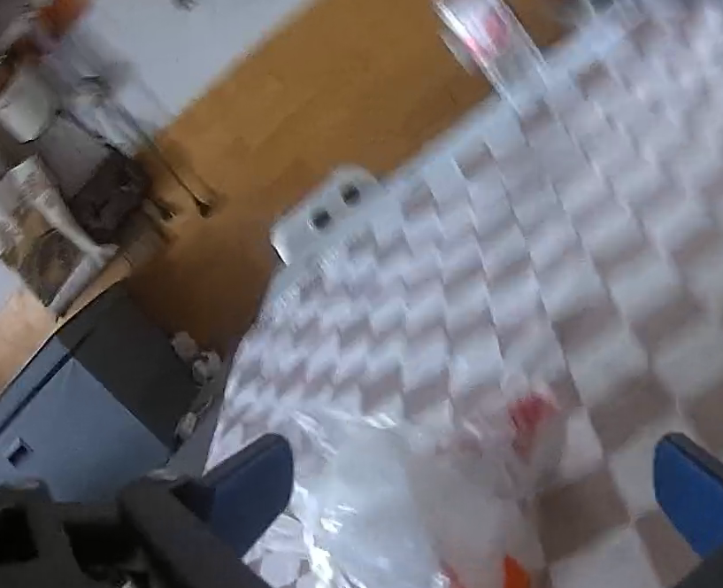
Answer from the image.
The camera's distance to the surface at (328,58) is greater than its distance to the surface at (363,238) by 0.720 metres.
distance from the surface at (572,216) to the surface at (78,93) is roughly 1.388 metres
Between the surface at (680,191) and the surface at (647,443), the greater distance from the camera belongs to the surface at (680,191).
